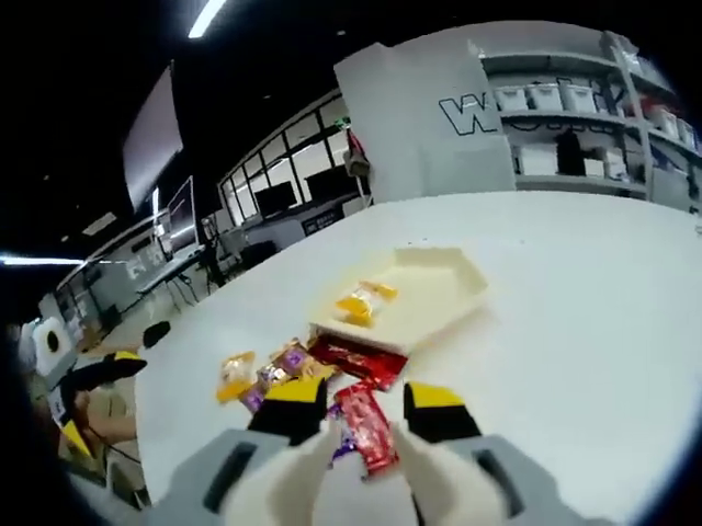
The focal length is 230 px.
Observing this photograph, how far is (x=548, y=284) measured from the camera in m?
0.223

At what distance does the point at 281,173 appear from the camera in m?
4.177

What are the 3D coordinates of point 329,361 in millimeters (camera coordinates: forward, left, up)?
(209, 32, -80)

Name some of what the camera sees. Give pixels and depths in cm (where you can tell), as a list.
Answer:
- tray [433, 296]: 27.3 cm
- bench [570, 329]

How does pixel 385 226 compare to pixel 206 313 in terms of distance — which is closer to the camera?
pixel 206 313

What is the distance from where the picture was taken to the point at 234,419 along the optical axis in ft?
0.565

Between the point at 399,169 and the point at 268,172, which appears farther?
the point at 268,172

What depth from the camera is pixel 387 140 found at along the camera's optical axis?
2267mm

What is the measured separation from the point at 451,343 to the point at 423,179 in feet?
3.272

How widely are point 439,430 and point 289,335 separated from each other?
0.262 metres

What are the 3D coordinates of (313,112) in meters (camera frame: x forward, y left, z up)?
(3.143, 0.859, 2.846)

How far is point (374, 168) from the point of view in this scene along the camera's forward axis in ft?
8.188

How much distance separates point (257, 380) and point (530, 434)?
0.247m

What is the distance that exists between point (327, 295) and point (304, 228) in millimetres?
2018

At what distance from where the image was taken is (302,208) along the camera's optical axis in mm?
2544

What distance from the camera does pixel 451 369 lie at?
0.176m

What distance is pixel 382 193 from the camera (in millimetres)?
2612
